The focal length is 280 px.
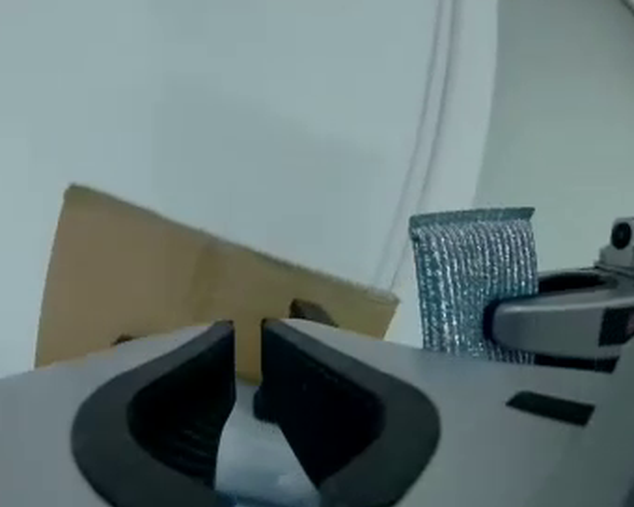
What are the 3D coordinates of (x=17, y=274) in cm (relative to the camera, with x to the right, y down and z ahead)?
(-56.5, 8.0, 36.2)

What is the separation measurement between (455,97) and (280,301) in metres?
0.48

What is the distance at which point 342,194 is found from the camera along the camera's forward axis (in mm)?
465

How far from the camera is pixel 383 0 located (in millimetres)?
422

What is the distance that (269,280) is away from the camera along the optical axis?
449 millimetres

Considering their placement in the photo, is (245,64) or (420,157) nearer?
(245,64)

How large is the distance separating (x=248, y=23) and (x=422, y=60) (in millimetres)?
333

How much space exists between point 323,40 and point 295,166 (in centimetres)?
24.0

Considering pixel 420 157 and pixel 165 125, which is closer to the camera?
pixel 165 125

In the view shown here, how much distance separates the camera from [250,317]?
450mm

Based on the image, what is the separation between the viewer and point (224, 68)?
1.262ft

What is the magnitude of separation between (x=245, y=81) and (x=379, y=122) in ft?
0.80

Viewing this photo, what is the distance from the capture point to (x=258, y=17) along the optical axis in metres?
0.38

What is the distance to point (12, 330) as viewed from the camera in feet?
1.24

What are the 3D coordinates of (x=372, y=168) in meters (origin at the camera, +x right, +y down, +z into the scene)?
(0.096, -0.139, 0.470)

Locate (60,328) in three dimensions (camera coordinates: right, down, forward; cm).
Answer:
(-45.1, 16.9, 38.8)

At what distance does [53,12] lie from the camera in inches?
10.58

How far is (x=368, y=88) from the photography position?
445 millimetres

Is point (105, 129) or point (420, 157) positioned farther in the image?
point (420, 157)

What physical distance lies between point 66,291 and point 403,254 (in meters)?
0.60

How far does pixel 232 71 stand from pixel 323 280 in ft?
1.25
